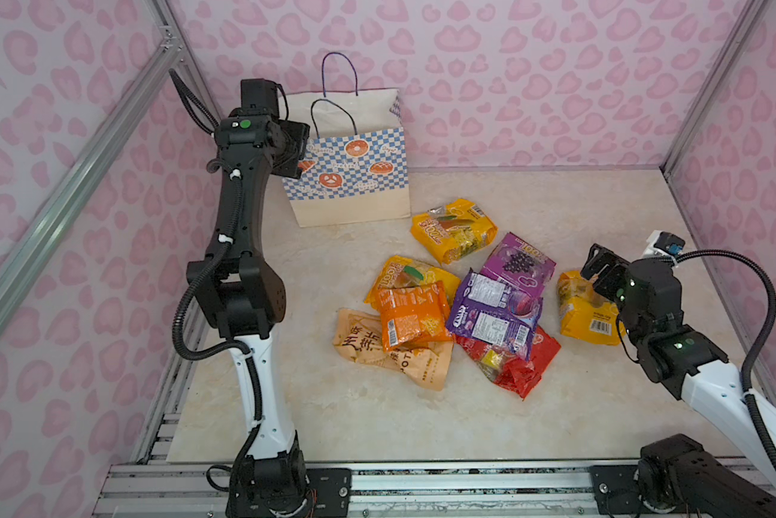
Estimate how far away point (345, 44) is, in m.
0.982
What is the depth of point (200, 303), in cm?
57.6
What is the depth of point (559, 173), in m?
1.235
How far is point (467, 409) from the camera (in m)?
0.839
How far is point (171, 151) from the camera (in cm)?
97.0
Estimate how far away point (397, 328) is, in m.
0.837
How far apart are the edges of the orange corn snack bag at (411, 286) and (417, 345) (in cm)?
11.5
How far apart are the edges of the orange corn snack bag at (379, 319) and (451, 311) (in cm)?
14.3
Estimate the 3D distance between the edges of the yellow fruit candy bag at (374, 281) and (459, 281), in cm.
18.3
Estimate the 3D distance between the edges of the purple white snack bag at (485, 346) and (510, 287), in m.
0.129
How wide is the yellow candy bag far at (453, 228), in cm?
17.0
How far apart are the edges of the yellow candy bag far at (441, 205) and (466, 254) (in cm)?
14.3
